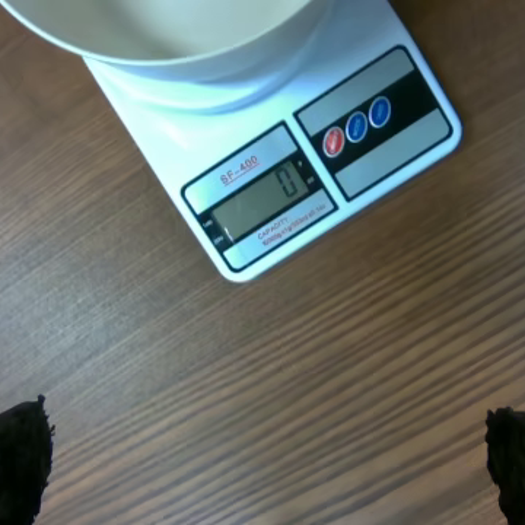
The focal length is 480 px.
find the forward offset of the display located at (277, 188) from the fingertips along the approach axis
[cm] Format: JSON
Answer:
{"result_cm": 17.6}
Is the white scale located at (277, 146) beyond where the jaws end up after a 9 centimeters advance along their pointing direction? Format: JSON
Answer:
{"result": true}
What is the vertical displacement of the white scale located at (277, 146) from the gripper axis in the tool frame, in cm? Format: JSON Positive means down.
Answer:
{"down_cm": -1.7}
